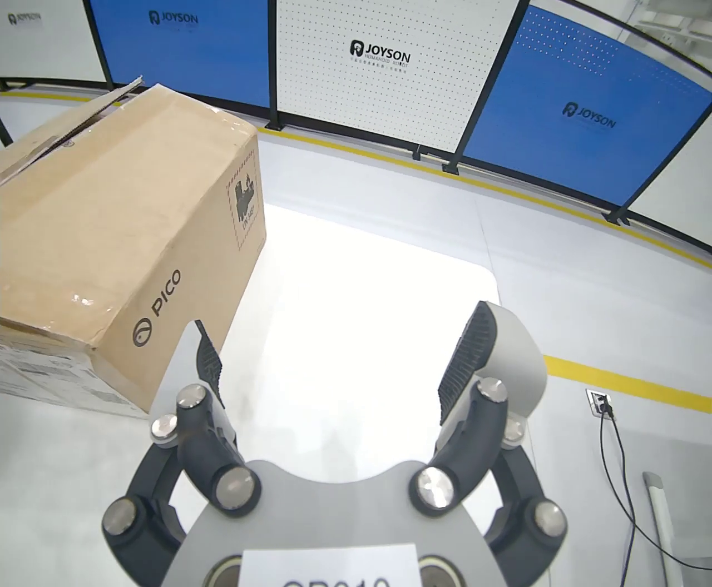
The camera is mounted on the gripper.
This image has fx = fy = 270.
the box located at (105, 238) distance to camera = 17.9 cm
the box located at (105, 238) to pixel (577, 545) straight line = 125.5 cm
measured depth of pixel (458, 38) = 167.8 cm
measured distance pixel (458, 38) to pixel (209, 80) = 194.0 cm
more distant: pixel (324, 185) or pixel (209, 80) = Pixel (209, 80)
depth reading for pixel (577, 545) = 69.6 cm
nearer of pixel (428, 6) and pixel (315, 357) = Pixel (315, 357)
